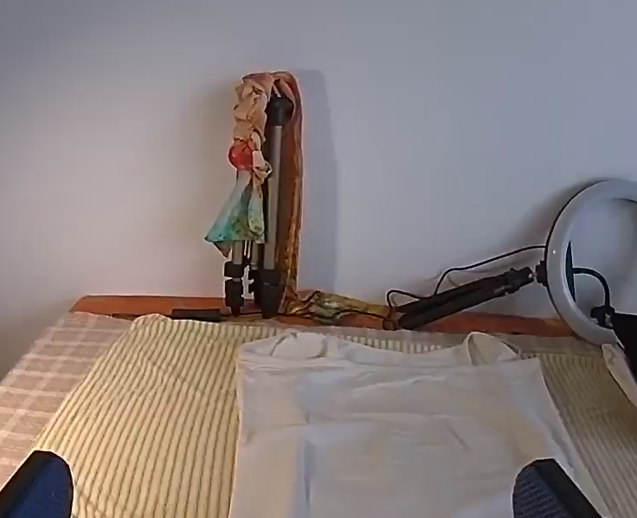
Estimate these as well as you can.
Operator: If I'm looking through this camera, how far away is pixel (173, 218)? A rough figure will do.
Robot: 0.75 m
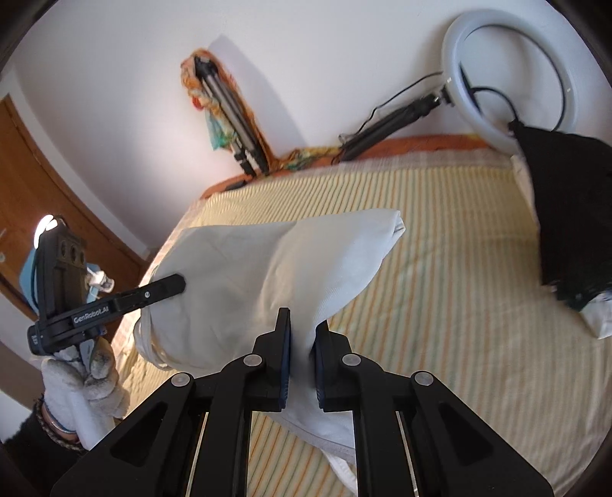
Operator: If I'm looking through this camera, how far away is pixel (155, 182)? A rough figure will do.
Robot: 0.79 m
